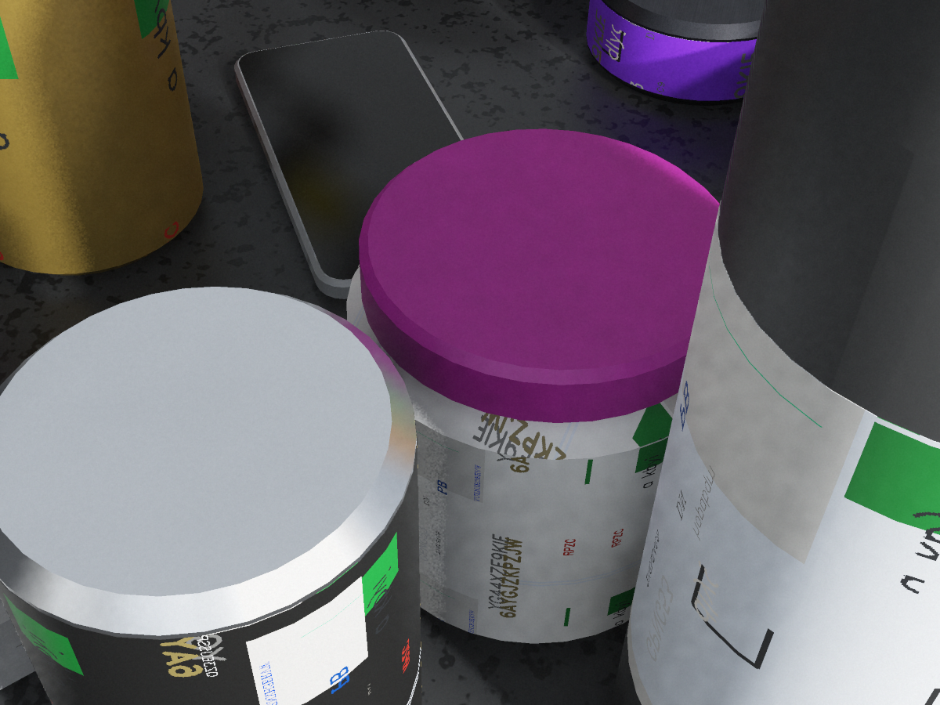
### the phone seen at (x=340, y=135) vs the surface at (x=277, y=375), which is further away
the phone seen at (x=340, y=135)

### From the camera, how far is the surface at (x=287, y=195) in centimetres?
39.8 centimetres

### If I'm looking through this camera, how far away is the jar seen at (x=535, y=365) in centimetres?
22.3 centimetres

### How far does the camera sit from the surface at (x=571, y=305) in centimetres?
23.5 centimetres

